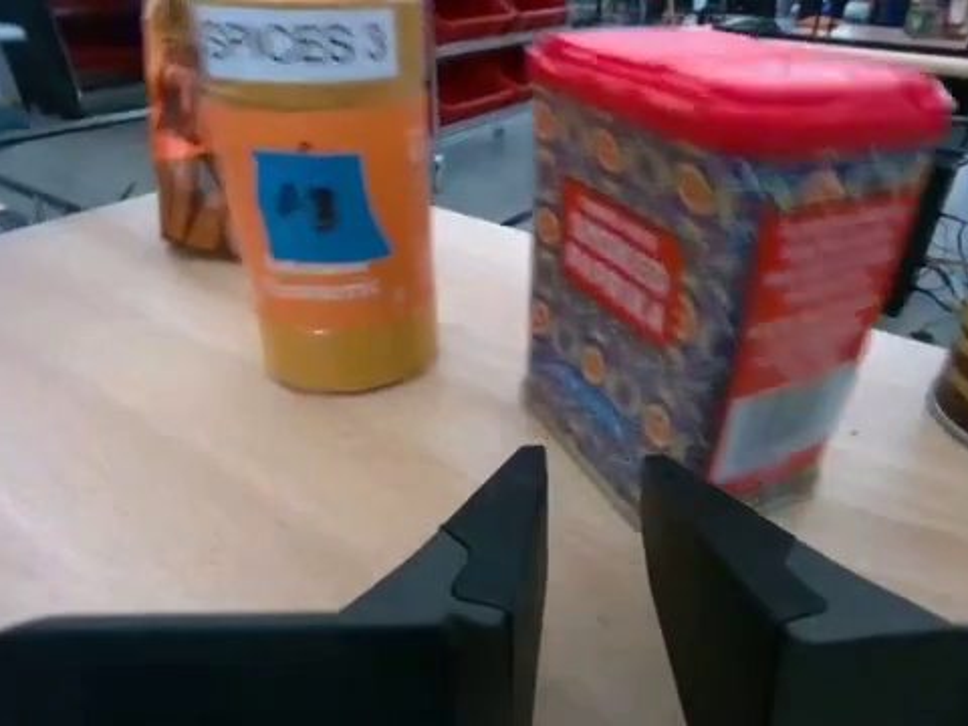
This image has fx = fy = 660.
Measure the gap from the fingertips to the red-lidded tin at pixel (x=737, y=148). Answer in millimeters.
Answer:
55
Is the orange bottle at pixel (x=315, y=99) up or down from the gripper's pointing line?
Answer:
up
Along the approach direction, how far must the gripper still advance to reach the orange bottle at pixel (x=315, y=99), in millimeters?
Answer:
38
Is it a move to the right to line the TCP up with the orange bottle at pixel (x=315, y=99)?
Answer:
no
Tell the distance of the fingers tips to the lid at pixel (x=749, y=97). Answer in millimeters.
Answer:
61
